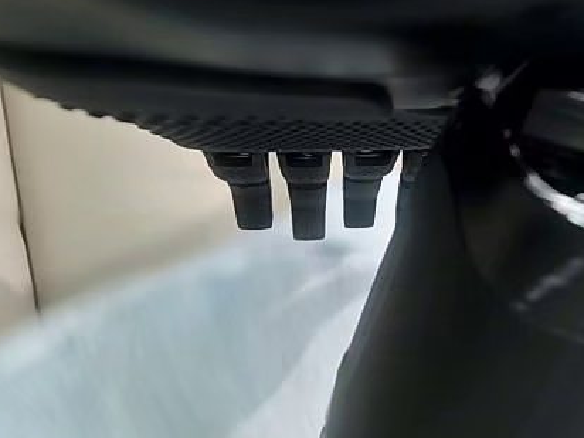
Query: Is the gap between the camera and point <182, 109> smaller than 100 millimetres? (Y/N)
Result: Y
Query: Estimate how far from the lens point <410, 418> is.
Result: 72 millimetres
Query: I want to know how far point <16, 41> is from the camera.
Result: 65 millimetres
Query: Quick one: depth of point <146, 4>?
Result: 56 millimetres
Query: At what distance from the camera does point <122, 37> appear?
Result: 61 millimetres
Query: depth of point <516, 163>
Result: 54 millimetres
